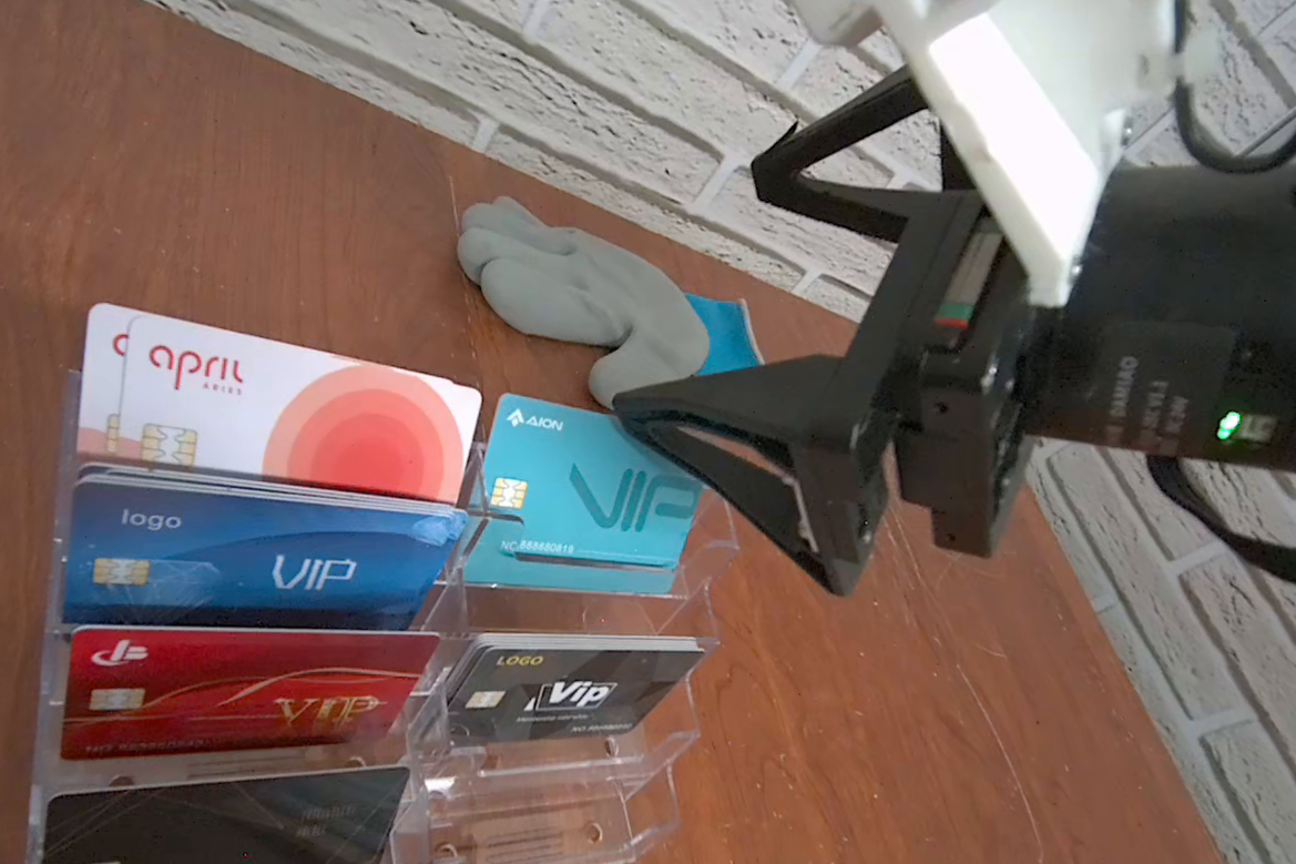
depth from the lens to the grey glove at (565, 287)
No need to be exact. The camera is 43 cm from the grey glove at (565, 287).
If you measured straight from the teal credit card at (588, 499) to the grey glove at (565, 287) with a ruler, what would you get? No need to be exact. Close to 22 cm.
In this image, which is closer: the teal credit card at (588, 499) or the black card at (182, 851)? It's the black card.
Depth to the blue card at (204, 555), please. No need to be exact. 18 cm.
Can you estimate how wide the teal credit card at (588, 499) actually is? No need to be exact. 5 cm
